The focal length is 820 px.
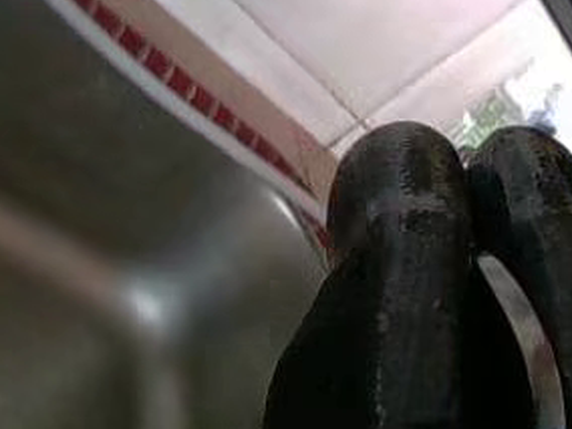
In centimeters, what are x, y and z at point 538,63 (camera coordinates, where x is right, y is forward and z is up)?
(20.6, 62.7, 12.2)

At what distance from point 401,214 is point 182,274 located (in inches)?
18.93

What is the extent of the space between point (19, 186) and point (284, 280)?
169mm

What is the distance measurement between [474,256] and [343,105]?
552mm

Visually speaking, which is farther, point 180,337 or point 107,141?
point 180,337

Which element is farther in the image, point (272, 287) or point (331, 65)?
point (331, 65)

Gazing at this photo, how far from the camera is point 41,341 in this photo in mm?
505

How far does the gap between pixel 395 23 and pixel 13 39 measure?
0.268 metres

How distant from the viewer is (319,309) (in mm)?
71

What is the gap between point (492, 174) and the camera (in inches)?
3.62

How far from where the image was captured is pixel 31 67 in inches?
17.45

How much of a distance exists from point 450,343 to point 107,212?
0.476 m

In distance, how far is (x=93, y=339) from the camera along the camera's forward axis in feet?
1.754

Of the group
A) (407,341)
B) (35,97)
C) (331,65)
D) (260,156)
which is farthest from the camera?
(331,65)

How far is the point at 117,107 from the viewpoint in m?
0.469

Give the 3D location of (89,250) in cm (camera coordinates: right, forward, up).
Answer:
(-12.1, 53.6, -2.2)

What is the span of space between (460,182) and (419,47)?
1.723 ft

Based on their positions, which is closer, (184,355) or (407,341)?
(407,341)

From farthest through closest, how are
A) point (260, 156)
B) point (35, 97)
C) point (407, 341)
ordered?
point (260, 156)
point (35, 97)
point (407, 341)

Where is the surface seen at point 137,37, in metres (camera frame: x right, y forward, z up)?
(-0.085, 0.475, 0.103)

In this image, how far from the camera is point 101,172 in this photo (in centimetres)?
50.0

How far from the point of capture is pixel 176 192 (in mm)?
518

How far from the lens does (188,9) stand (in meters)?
0.538
